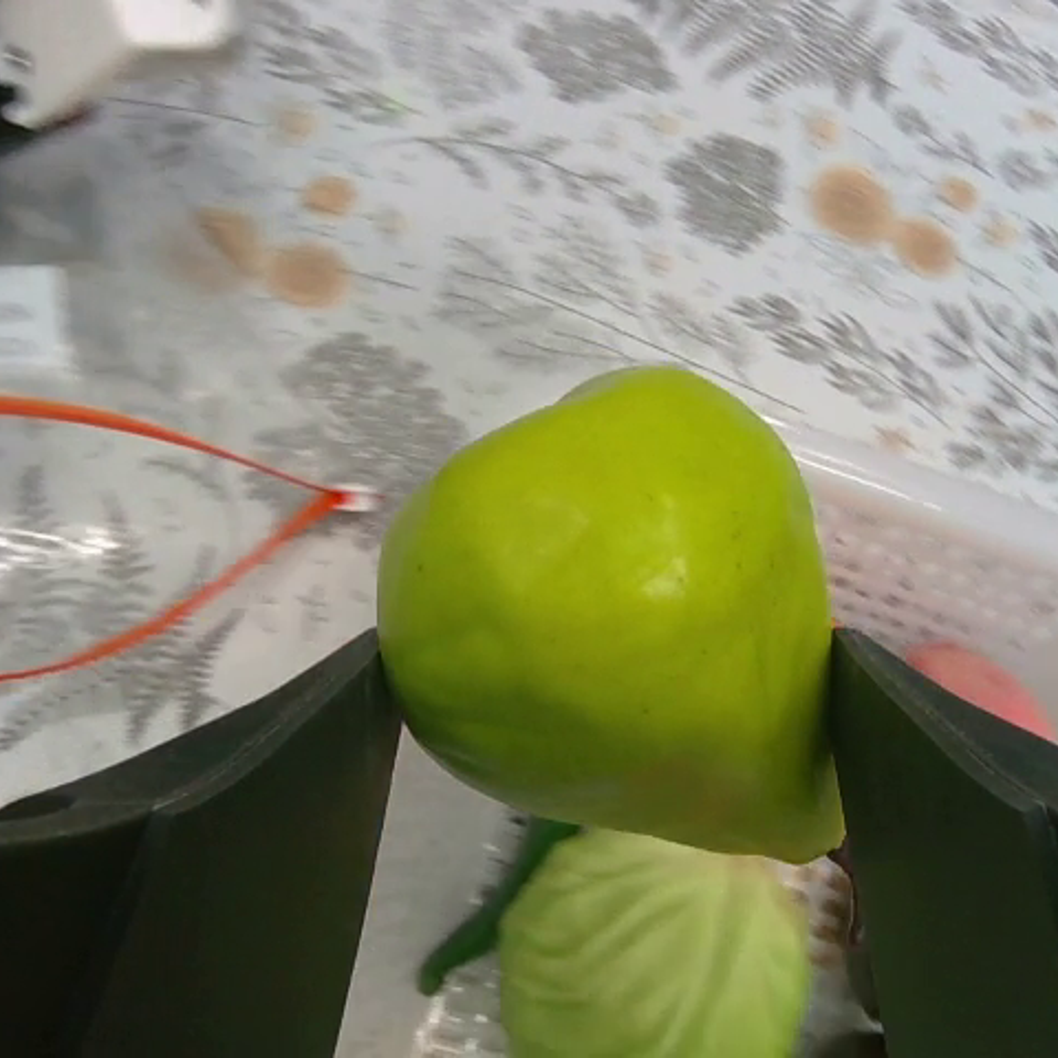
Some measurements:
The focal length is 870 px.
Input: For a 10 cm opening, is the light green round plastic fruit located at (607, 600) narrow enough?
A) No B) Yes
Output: B
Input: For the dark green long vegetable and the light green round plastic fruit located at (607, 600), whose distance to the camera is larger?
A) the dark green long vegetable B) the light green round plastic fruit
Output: A
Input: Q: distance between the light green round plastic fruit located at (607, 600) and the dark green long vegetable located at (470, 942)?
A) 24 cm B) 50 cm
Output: A
